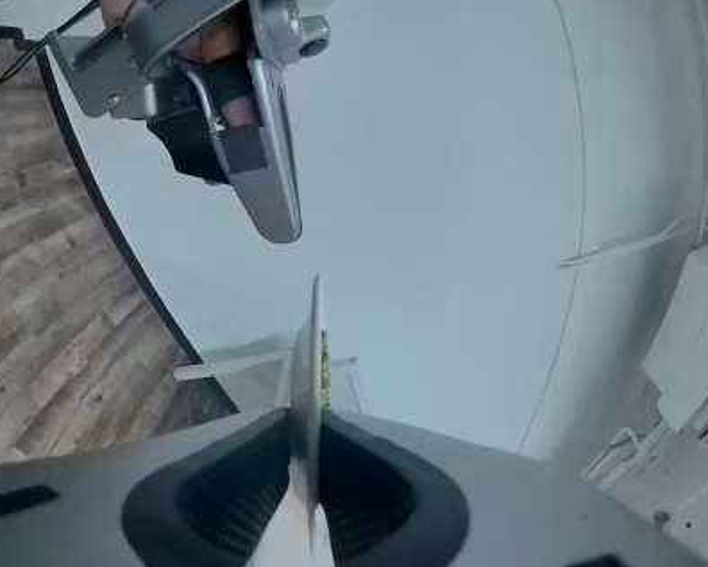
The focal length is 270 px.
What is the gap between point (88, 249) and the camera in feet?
2.703

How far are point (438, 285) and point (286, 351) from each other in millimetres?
739

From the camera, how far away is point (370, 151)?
3.032 ft

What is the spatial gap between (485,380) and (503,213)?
3.293ft

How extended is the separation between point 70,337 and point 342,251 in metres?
1.156

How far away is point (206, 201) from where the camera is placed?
0.943 metres

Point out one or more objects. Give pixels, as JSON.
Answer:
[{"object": "plate", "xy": [313, 363]}]

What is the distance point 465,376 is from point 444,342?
336mm

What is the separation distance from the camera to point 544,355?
4.905 ft

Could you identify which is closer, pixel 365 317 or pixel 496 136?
pixel 496 136

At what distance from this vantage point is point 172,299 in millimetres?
1154

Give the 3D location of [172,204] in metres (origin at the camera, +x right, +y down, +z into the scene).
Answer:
(-0.740, -0.333, 0.932)

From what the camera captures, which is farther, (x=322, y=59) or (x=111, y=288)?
(x=111, y=288)

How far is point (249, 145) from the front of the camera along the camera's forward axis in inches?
4.86

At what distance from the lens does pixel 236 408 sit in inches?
62.25

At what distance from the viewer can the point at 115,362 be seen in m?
0.865

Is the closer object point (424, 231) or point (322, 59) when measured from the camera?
point (322, 59)

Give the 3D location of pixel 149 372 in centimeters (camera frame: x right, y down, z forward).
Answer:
(-97.7, 45.0, 104.3)
